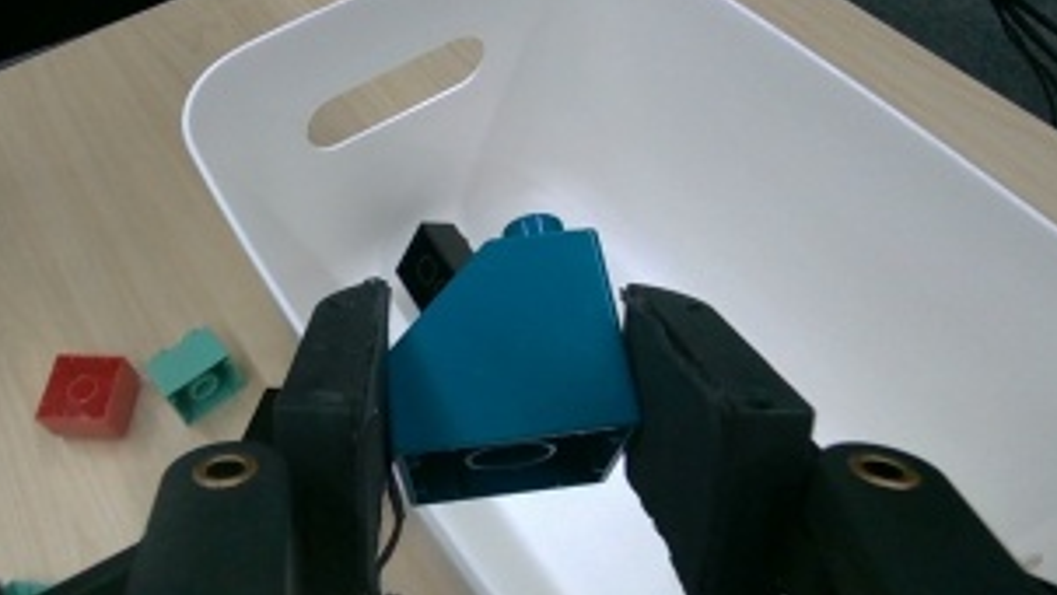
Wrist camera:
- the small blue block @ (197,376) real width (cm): 3.1
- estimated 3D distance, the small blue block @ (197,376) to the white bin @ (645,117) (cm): 21.9
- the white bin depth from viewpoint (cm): 31.7
